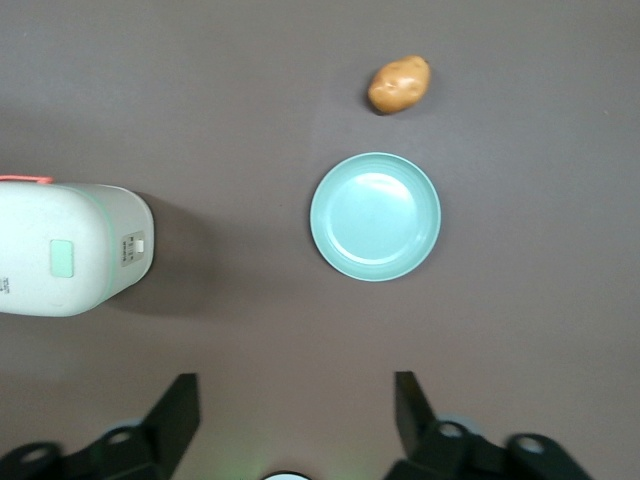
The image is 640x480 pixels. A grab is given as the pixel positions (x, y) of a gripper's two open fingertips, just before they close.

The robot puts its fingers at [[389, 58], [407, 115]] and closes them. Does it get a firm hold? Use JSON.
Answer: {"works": true}

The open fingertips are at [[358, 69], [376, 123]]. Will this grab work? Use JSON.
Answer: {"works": false, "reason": "slips"}

